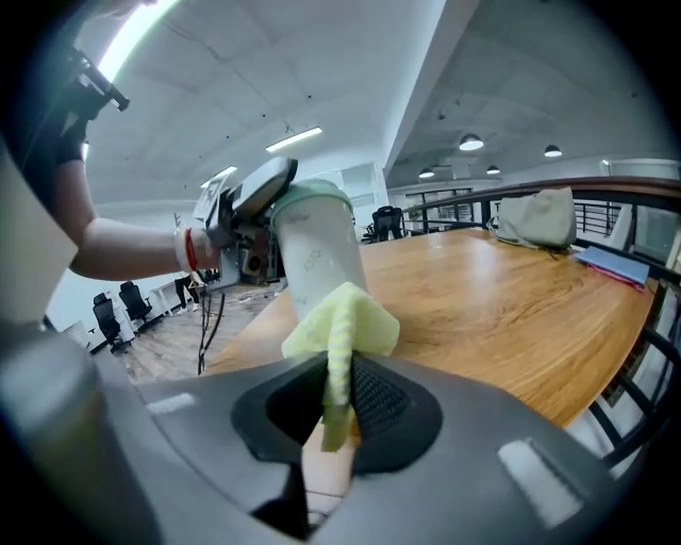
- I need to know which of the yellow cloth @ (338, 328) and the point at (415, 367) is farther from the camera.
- The yellow cloth @ (338, 328).
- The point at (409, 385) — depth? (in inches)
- Approximately 2.4 in.
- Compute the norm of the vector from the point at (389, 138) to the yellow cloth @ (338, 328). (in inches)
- Approximately 133.8 in.
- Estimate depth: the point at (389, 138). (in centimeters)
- Approximately 230.2 cm.
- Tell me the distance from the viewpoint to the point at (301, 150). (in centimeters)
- Approximately 340.4 cm.
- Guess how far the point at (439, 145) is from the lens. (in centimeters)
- Approximately 376.4 cm.
